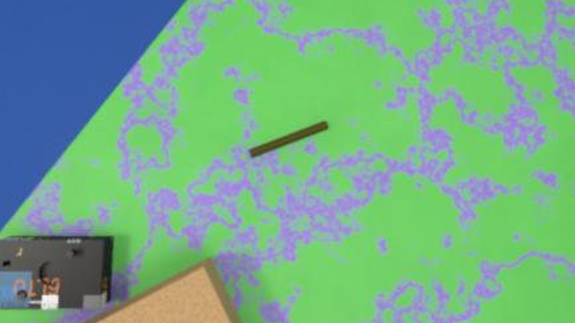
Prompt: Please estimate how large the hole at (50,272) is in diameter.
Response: 0.7 in

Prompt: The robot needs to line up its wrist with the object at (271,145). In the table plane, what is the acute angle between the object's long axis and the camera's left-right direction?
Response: 22 degrees

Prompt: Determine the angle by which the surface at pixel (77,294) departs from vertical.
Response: 90 degrees

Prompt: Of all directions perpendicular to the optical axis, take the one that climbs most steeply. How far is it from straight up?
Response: 83 degrees

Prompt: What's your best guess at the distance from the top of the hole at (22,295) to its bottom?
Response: 0.4 in

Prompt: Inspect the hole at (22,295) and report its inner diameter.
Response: 0.3 in

